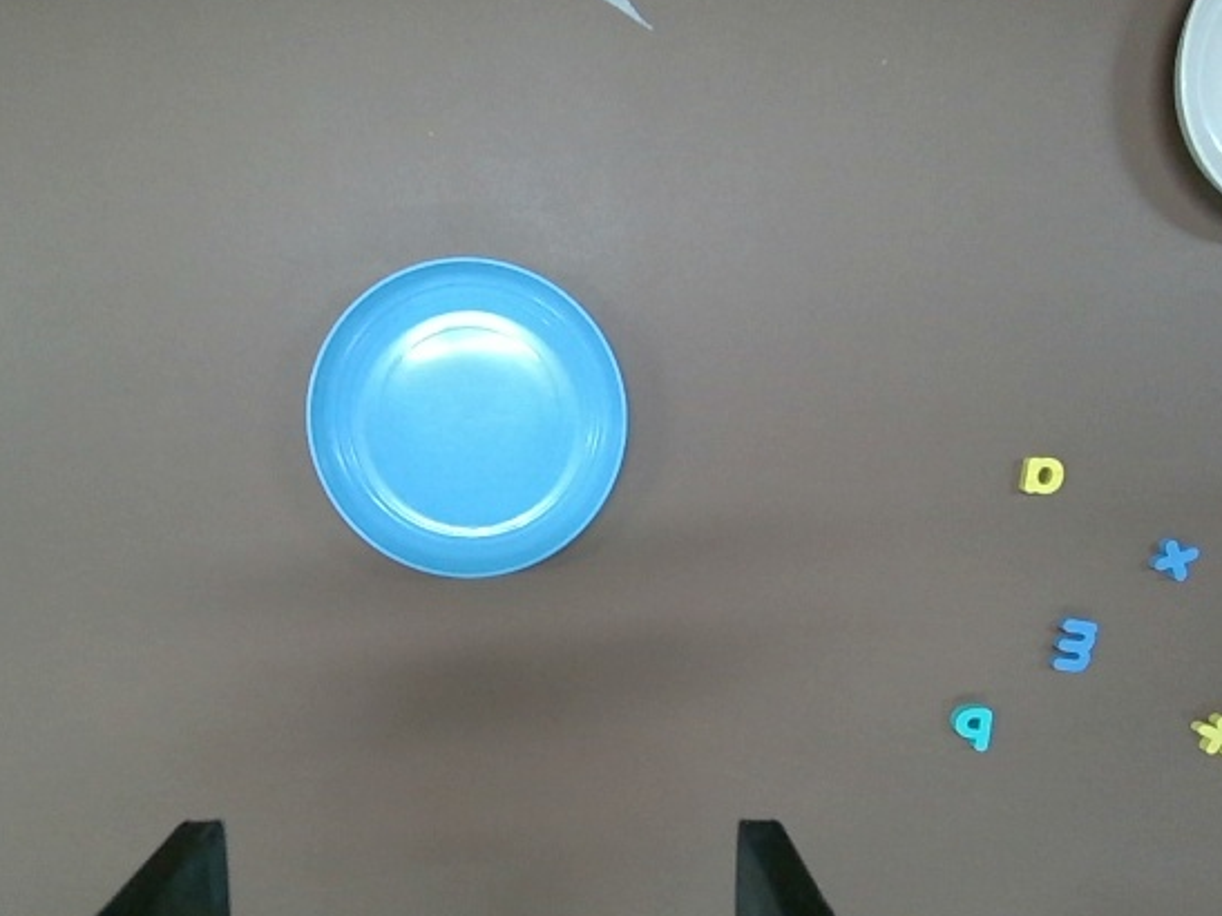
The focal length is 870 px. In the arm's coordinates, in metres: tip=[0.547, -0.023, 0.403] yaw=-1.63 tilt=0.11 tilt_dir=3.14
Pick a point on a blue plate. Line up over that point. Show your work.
Blue plate: at (468, 416)
Spot straight below the gripper: (518, 486)
Gap right in the image ≈ -0.032 m
Gap up in the image ≈ 0.045 m
Image right, in the arm's axes = (cos(yaw), sin(yaw)) = (cos(-1.63), sin(-1.63)) = (-0.059, -0.998)
Image up, in the arm's axes = (-sin(yaw), cos(yaw)) = (0.998, -0.059)
Move = gap right × image right + gap up × image up = -0.032 × (-0.059, -0.998) + 0.045 × (0.998, -0.059) = (0.047, 0.029) m
Target = tip + move = (0.547, -0.023) + (0.047, 0.029) = (0.594, 0.006) m
Distance to move = √(0.047² + 0.029²) = 0.055 m
Lined up before moving (within 0.02 m)? 0.055 ≥ 0.02, so no
